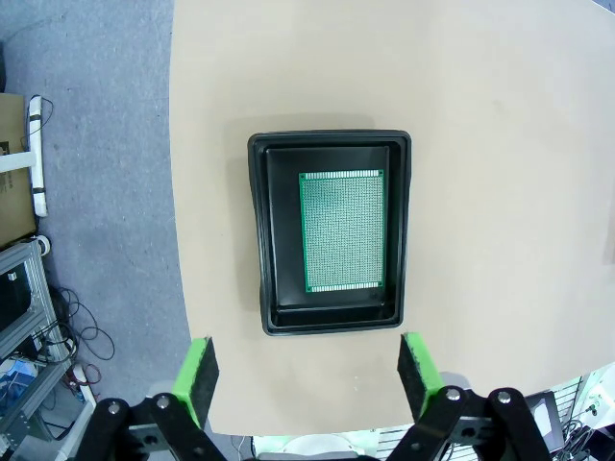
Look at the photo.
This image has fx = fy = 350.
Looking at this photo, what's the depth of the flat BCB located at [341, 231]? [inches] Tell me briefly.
Its depth is about 13.0 in.
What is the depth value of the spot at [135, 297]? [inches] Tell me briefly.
About 49.9 in.
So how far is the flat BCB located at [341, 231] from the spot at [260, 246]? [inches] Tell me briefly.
3.2 in or so.
